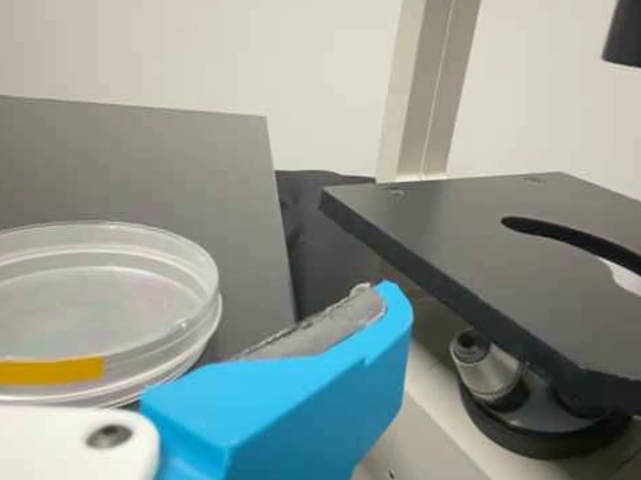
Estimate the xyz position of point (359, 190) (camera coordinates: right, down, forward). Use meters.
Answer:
(0.019, -0.025, 0.288)

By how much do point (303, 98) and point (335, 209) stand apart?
71.3 centimetres

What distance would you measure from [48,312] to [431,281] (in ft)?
0.449

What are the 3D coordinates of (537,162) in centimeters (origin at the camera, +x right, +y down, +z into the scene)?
(37.8, -13.6, 101.3)

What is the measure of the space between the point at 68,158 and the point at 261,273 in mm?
195

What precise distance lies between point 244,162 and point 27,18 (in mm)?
674

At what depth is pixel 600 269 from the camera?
0.757 ft

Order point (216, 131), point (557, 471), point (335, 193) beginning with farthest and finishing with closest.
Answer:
point (216, 131) → point (335, 193) → point (557, 471)

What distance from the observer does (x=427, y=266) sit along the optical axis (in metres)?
0.219

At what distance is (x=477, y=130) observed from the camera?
0.988 m

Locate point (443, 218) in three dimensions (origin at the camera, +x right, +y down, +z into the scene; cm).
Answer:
(5.6, -1.0, 26.6)

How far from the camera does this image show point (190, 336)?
176mm

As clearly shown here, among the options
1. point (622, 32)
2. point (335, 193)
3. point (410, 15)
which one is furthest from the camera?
point (410, 15)

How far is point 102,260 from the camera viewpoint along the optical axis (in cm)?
23.3

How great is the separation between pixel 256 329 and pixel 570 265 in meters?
0.126

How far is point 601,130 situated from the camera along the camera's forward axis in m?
0.994

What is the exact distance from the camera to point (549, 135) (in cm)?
99.4

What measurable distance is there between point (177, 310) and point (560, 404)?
16.2 cm

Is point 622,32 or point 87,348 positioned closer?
point 87,348

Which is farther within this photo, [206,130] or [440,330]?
[206,130]

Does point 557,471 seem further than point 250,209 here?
No

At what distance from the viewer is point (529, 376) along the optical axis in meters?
0.256

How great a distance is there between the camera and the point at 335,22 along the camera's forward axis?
907 millimetres
